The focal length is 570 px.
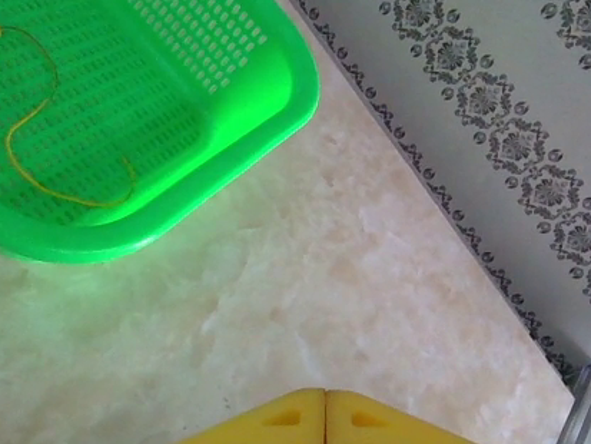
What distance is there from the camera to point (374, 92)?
0.67 meters

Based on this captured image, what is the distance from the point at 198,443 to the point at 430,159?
611 millimetres

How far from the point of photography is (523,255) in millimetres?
623

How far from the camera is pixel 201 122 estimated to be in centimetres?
44.4

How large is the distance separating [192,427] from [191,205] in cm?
13.9

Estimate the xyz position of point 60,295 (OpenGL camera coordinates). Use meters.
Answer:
(-0.136, -0.043, -0.332)

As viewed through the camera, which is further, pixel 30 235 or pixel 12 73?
pixel 12 73

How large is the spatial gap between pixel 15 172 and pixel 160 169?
3.75 inches

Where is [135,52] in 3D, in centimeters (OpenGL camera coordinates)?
(-12.4, 13.1, -43.8)

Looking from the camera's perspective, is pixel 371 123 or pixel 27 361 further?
pixel 371 123

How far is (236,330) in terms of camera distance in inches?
15.19

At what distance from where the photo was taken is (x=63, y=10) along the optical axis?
418 mm

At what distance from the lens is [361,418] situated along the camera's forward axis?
0.269ft

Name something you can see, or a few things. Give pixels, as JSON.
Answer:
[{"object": "thin yellow wire", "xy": [10, 143]}, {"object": "glossy green mesh basket", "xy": [259, 109]}]

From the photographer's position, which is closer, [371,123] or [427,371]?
[427,371]

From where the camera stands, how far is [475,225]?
64.6 centimetres

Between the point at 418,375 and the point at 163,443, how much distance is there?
0.720ft

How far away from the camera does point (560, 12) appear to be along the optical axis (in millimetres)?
511
